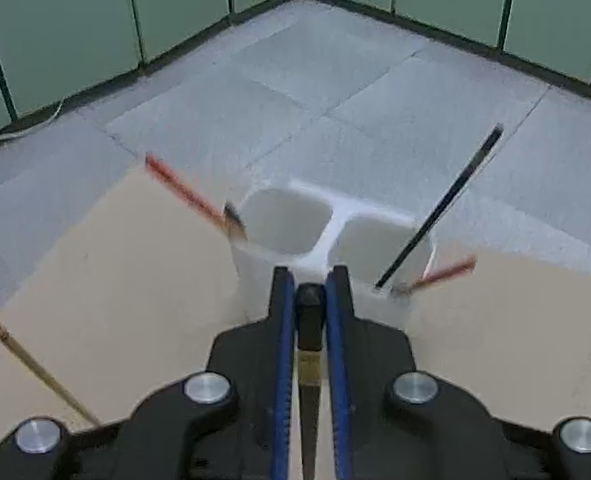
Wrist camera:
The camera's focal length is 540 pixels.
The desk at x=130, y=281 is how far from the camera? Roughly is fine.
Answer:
0.5 metres
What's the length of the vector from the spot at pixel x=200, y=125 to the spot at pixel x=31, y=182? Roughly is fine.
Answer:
0.5 metres
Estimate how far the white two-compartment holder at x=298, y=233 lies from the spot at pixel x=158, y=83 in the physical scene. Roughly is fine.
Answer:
1.5 metres
